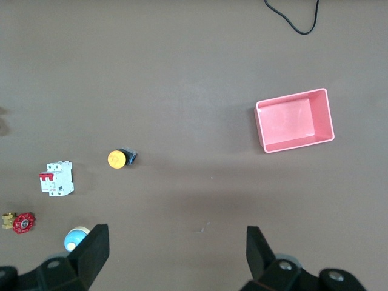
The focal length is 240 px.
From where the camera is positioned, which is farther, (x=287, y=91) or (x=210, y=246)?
(x=210, y=246)

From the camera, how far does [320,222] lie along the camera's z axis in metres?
0.560

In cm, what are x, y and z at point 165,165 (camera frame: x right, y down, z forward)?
(-7.4, 4.7, 57.4)

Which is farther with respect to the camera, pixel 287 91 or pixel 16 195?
pixel 16 195

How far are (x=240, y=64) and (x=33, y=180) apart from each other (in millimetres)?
594

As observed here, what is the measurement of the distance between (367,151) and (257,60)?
33.1 cm

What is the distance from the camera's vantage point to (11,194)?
0.605 m

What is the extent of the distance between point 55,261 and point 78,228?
1.812 feet

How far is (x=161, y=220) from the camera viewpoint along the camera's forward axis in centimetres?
58.5

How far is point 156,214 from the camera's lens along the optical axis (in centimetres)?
58.5

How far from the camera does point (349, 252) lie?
0.560m

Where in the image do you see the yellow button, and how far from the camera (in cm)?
(116,159), 49.8 cm

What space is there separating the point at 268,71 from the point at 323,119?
16.4 cm

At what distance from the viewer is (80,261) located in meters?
0.114

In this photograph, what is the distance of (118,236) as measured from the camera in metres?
0.596

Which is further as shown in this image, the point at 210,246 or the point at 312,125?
the point at 210,246

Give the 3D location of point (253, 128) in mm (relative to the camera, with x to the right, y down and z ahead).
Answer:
(137, -42, 553)

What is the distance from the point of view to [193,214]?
0.579 m
